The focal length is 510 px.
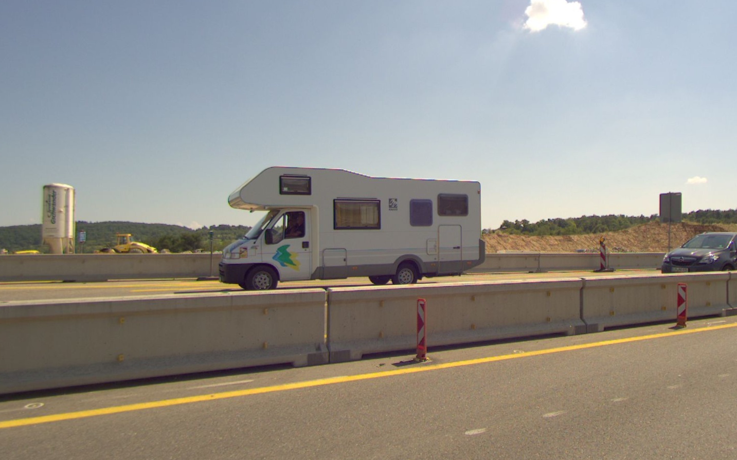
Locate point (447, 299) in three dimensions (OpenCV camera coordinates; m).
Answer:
(1.03, 0.88, 6.55)

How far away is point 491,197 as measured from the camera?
14242 millimetres

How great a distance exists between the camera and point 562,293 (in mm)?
7336

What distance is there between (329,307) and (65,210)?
56.8 metres

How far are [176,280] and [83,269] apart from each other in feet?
10.6

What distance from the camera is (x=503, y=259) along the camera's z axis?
20200 mm

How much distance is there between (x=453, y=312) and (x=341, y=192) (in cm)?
662

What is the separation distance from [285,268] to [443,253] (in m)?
4.23

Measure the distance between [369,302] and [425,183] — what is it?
25.5 ft

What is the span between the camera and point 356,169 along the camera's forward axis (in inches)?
503

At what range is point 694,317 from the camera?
8349 millimetres

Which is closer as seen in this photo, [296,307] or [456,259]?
[296,307]

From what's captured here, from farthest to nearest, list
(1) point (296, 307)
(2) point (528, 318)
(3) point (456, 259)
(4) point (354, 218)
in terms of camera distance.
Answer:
1. (3) point (456, 259)
2. (4) point (354, 218)
3. (2) point (528, 318)
4. (1) point (296, 307)

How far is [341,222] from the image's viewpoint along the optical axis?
12.6 metres

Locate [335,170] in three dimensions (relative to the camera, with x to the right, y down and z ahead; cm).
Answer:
(-79, -141, 1258)

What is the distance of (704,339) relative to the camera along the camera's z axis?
260 inches

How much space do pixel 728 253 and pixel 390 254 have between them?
388 inches

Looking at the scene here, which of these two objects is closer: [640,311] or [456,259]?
[640,311]

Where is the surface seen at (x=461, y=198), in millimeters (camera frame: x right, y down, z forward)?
(2596, -857, 13901)

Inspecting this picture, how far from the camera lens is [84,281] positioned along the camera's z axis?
570 inches

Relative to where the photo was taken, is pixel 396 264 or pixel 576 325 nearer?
pixel 576 325

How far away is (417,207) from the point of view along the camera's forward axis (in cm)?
1340

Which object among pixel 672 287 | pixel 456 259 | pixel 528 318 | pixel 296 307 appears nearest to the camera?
pixel 296 307
